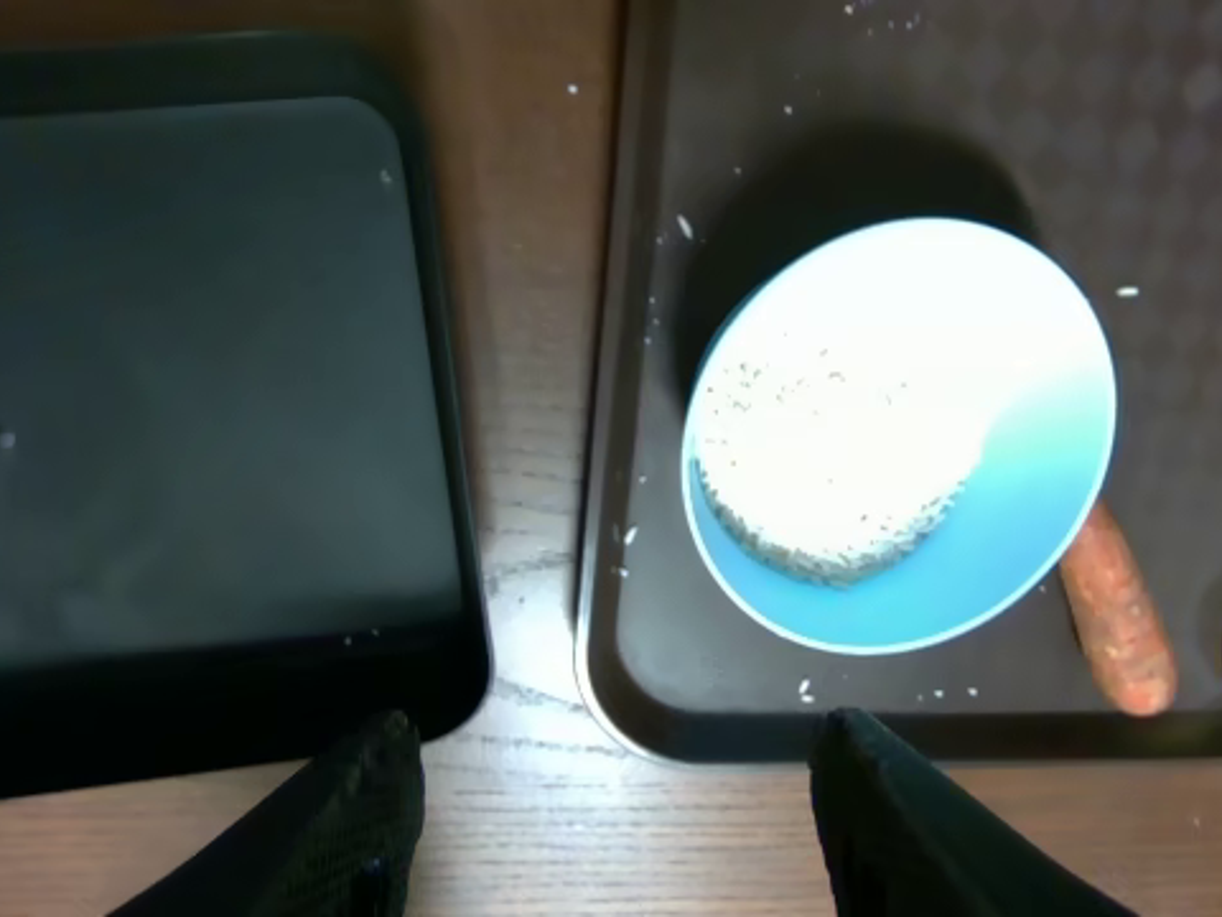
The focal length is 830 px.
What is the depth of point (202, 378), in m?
0.237
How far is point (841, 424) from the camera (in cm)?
25.5
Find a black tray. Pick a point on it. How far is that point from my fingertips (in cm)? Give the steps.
Where the fingertips would meet: at (602, 751), depth ≈ 9.5 cm
Black tray: at (120, 597), depth ≈ 25.4 cm
Forward = object depth − fingertip depth = 25.4 − 9.5 = 15.9 cm
Right of the fingertips ≈ -15.0 cm
Down from the fingertips ≈ 0.9 cm
Distance = √(forward² + right² + down²) = √(15.9² + (-15.0)² + 0.9²) = 21.9 cm
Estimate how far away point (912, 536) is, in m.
0.267
